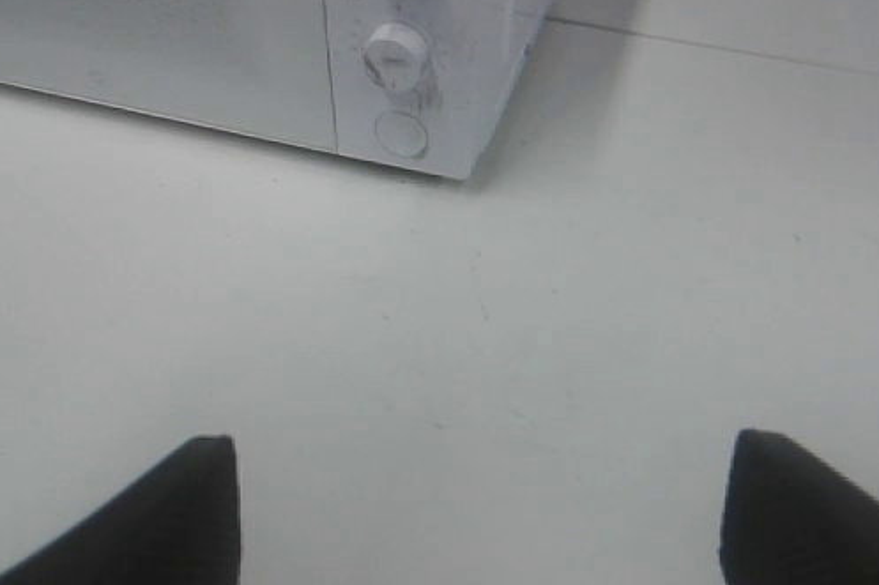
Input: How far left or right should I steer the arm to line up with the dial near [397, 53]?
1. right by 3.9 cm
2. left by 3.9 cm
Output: 2
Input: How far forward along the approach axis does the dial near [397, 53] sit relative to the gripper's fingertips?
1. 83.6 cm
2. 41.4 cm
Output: 2
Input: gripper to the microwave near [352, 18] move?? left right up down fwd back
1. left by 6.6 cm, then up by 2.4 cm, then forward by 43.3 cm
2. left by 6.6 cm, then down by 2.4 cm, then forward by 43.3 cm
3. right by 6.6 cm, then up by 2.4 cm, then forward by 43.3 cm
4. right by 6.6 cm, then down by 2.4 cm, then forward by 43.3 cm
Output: 1
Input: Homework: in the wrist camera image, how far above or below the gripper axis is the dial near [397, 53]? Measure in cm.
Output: Up by 0.7 cm.
